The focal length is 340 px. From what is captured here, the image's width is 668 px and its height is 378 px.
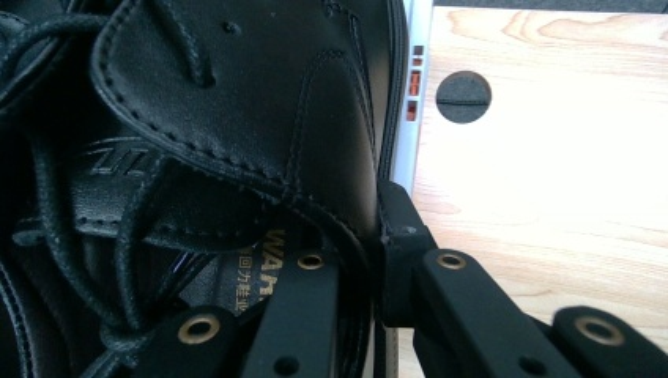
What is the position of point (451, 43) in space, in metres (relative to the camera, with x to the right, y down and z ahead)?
(0.113, -0.139, 0.326)

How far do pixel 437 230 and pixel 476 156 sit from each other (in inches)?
3.08

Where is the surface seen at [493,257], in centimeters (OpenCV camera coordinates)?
(14.7, 6.3, 31.3)

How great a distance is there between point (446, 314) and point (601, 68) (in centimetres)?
33.9

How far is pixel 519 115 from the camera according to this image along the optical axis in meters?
0.310

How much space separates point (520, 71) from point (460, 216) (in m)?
0.143

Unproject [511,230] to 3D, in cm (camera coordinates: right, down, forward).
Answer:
(16.1, 3.8, 31.0)

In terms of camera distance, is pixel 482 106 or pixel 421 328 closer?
pixel 421 328

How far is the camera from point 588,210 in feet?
0.968

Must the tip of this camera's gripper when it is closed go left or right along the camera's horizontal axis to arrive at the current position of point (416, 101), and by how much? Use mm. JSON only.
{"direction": "right", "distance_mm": 69}

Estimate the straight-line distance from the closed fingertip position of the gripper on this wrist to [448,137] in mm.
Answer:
242

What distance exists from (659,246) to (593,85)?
0.145 m

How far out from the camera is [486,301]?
0.061 meters

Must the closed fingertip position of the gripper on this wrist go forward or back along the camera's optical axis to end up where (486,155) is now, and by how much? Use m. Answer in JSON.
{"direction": "forward", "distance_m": 0.204}

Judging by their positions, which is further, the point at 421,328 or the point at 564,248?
the point at 564,248

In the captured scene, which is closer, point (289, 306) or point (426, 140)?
point (289, 306)

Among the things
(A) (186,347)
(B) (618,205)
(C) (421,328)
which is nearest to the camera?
(A) (186,347)

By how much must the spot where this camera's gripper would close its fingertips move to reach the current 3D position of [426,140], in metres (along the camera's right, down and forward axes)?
(0.081, -0.052, 0.218)

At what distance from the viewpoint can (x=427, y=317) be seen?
72mm

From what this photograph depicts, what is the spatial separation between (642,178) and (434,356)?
32.5 centimetres

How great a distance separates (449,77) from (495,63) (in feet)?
0.137

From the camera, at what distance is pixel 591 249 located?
11.57 inches

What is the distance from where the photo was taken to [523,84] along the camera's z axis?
310 millimetres

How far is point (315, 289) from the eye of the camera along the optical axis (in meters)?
0.067

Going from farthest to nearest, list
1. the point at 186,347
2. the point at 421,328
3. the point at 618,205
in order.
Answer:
the point at 618,205 > the point at 421,328 > the point at 186,347

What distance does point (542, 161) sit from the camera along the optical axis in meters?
0.305

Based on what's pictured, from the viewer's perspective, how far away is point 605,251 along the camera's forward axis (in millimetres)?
291
